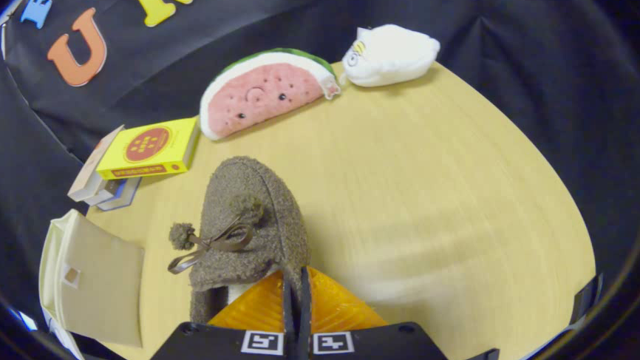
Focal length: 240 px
what is distance of the watermelon plush near (263, 89) to the camera Answer: Measured from the camera, the watermelon plush near (263, 89) is 16.6 inches away.
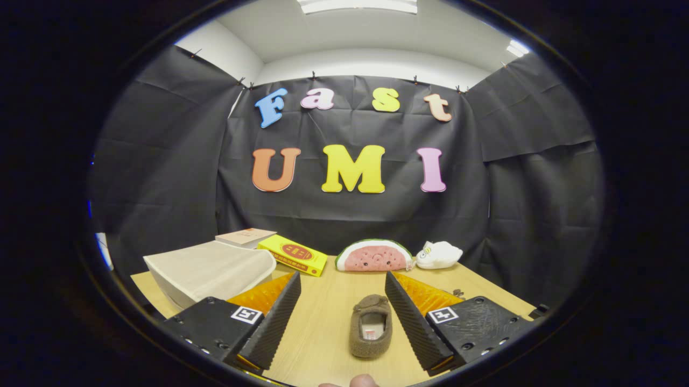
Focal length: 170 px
what is distance of the wooden table near (328, 312) to the camera Answer: Measured from the camera, the wooden table near (328, 312) is 13.3 inches away.
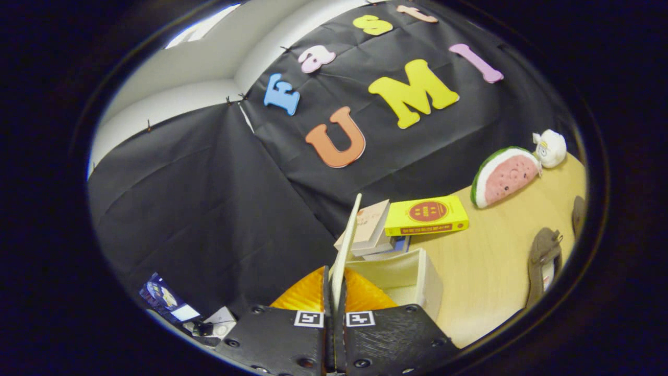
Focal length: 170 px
what is distance of point (245, 174) to the camera Answer: Measured from the camera, point (245, 174) is 34.6 inches away.
